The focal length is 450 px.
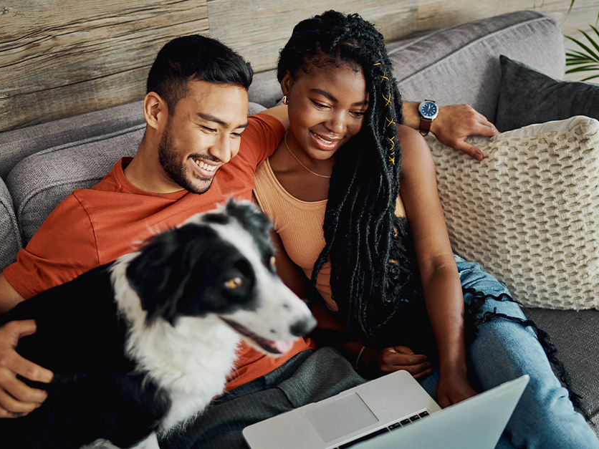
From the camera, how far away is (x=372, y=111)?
41.5 inches

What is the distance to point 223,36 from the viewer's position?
1.63m

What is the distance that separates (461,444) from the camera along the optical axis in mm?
676

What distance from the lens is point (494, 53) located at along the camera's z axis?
6.08ft

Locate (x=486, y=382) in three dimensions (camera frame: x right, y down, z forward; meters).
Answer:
(0.41, 0.35, 1.00)

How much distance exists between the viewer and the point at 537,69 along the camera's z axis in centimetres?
179

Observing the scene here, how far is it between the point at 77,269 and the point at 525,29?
201 centimetres

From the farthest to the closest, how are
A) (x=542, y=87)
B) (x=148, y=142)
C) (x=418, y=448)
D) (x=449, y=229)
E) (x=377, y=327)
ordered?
(x=542, y=87) → (x=449, y=229) → (x=377, y=327) → (x=148, y=142) → (x=418, y=448)

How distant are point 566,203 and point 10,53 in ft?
5.12

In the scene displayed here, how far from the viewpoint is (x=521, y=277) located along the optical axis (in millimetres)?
1318

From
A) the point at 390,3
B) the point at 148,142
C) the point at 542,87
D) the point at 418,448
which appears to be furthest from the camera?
the point at 390,3

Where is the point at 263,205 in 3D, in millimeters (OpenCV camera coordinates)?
(-90, -48, 1126)

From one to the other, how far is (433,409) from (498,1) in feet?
7.39

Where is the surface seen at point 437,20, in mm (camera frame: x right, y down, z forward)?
(659, -976, 2177)

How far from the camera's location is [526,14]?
2.02m

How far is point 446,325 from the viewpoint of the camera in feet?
3.50

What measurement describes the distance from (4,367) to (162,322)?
267mm

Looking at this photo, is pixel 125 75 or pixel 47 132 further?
pixel 125 75

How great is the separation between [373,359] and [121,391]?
639 millimetres

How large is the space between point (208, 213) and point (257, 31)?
4.33ft

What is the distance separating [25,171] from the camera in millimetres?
1089

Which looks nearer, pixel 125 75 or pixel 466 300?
pixel 466 300
